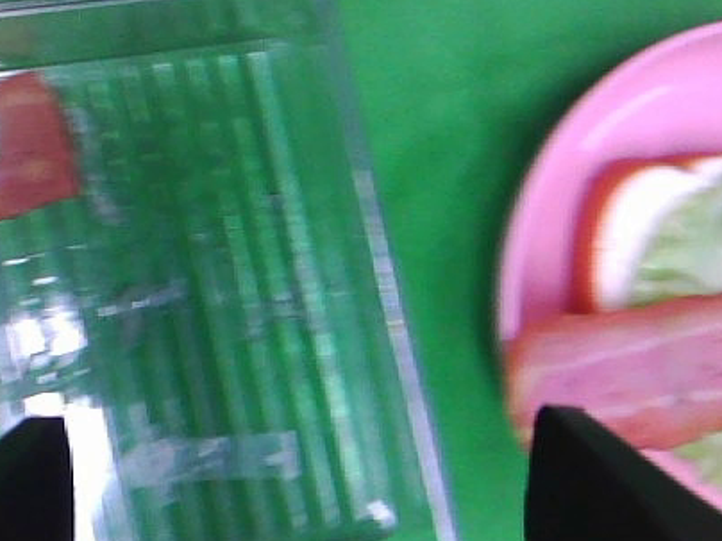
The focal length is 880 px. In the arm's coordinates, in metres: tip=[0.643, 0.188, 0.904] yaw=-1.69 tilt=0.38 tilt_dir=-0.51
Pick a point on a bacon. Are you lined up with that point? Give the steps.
Bacon: pixel (672, 370)
Where the gripper would land: (208, 331)
Error right in the picture ≈ 0.146 m
Error up in the picture ≈ -0.009 m
Picture right, in the arm's axes = (cos(yaw), sin(yaw)) = (cos(-1.69), sin(-1.69)) = (-0.119, -0.993)
Picture up, in the arm's axes = (-sin(yaw), cos(yaw)) = (0.993, -0.119)
Move = error right × picture right + error up × picture up = 0.146 × (-0.119, -0.993) + (-0.009) × (0.993, -0.119) = (-0.026, -0.144) m
New position = tip + move = (0.643, 0.188) + (-0.026, -0.144) = (0.617, 0.044) m
Length of the move = √((-0.026)² + (-0.144)²) = 0.146 m
Lined up (within 0.02 m)? 0.146 ≥ 0.02, so no
